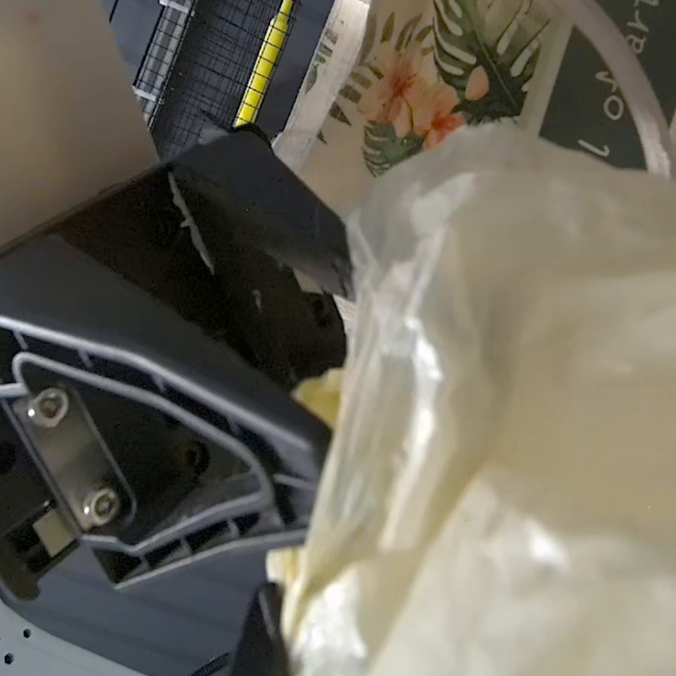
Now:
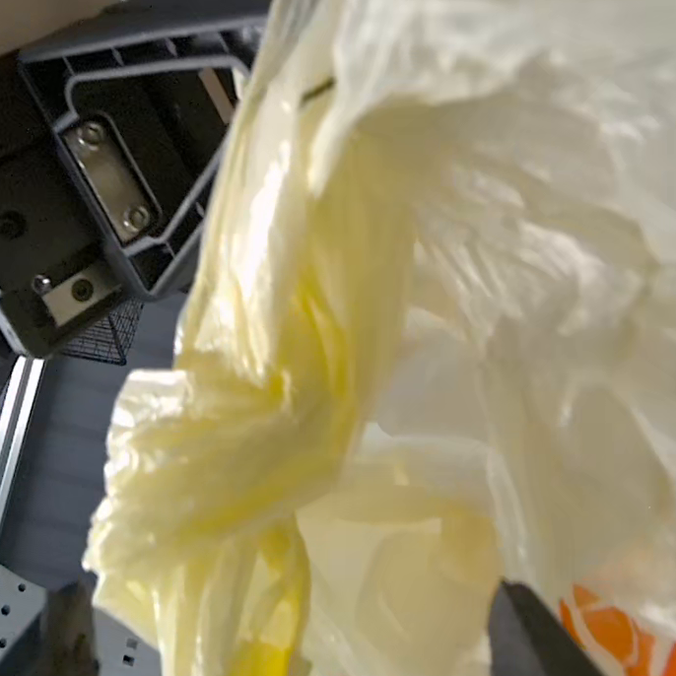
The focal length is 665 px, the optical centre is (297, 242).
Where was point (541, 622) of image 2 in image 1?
moved
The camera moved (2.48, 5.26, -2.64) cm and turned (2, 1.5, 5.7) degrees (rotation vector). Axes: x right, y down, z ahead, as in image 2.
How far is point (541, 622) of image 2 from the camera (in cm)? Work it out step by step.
Match in image 1: it moved, so can't triangulate
Depth by eye ≈ 7.7 cm
